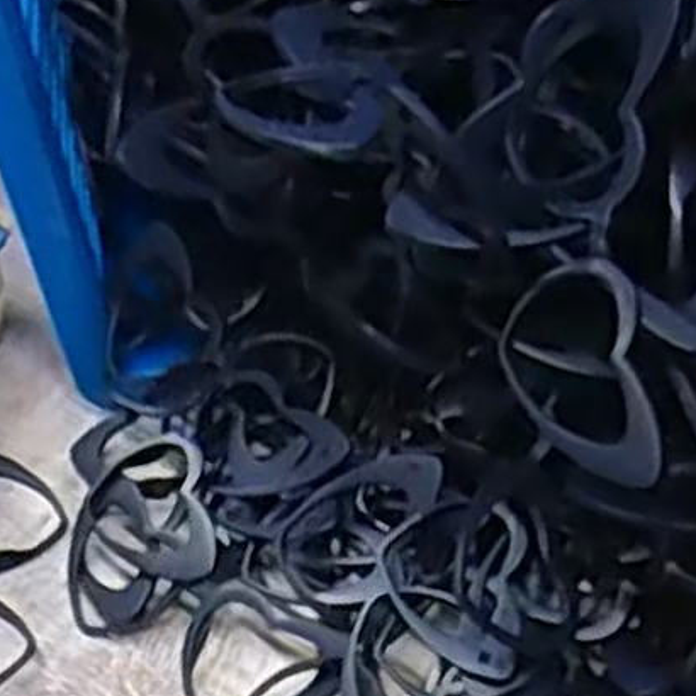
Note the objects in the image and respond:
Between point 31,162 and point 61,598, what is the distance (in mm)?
181

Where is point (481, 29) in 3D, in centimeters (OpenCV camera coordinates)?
(4.5, -10.6, 46.4)

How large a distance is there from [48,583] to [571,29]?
1.032 ft

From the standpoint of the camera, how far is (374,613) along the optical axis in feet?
1.616

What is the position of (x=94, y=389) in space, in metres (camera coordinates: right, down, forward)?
(-0.117, 0.020, 0.612)

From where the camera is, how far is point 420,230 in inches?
16.70

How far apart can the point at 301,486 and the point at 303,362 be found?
0.247 feet

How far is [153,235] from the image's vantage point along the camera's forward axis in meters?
0.607

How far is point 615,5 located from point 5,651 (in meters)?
0.345

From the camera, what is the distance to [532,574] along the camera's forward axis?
1.629 feet

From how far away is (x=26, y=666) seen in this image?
1.749ft

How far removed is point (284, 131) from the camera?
0.387m

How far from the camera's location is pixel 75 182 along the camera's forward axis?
1.938 feet

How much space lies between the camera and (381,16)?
18.31 inches

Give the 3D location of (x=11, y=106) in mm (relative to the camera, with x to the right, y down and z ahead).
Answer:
(-129, -91, 521)

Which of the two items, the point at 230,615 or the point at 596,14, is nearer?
the point at 596,14

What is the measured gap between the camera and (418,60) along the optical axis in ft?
1.536

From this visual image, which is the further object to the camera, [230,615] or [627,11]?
[230,615]

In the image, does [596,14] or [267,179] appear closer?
[596,14]

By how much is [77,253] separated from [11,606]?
0.154 m

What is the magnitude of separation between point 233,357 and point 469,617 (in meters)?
0.173
